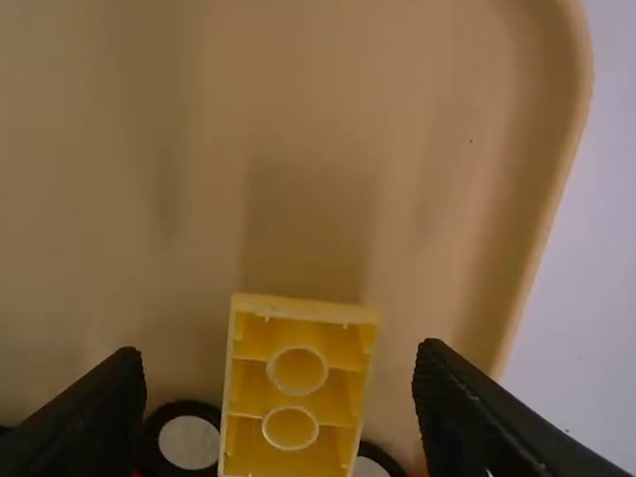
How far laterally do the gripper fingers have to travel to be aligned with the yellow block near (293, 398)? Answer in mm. Right by 3 mm
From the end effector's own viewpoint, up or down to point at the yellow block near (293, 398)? Down
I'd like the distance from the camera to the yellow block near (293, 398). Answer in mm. About 101 mm
